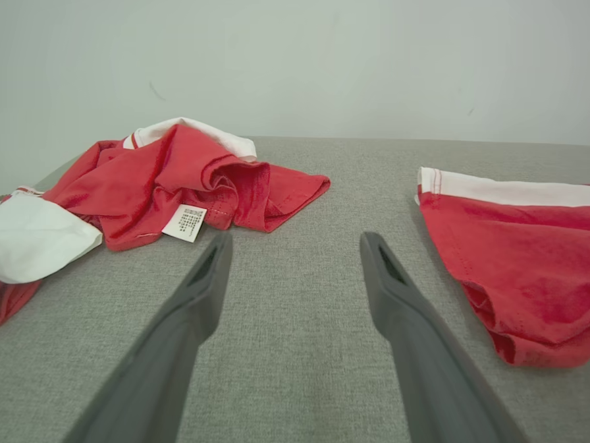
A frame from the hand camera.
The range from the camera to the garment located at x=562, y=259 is 18.7 cm.
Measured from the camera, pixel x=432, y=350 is 6.6 cm away.
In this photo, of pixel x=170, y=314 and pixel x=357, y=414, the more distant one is pixel x=357, y=414.
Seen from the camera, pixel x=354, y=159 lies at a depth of 33.9 cm.
